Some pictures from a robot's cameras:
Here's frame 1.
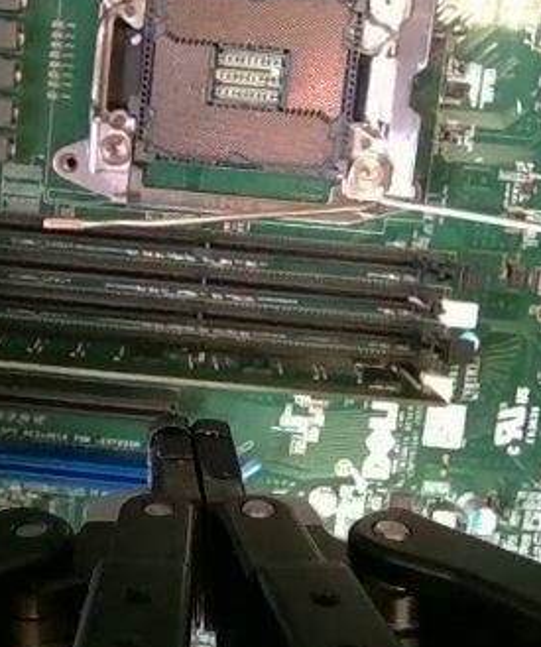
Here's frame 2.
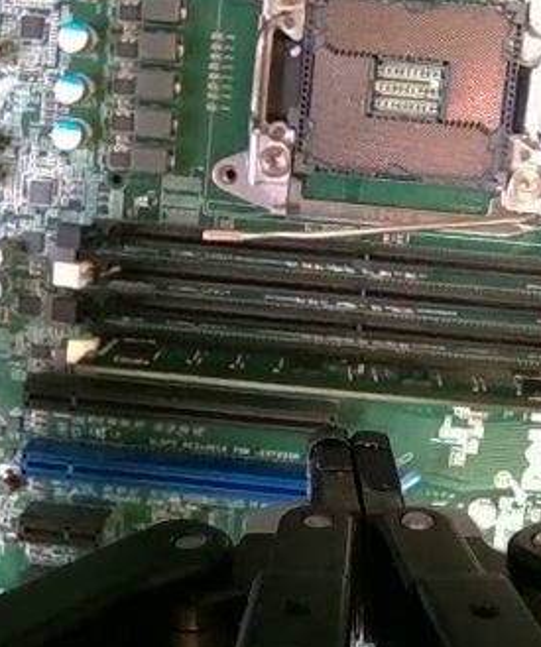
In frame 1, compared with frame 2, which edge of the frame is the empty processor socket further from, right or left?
Right.
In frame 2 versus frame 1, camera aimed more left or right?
Left.
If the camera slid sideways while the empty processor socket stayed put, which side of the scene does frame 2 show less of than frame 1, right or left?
Right.
